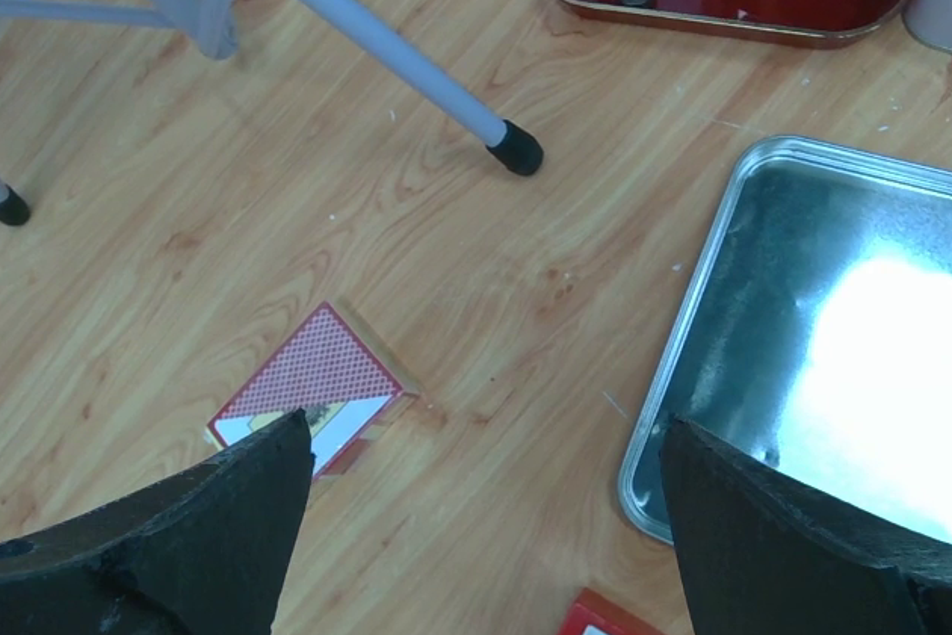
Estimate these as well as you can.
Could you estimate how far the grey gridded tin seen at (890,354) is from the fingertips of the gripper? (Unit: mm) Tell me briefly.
roughly 208mm
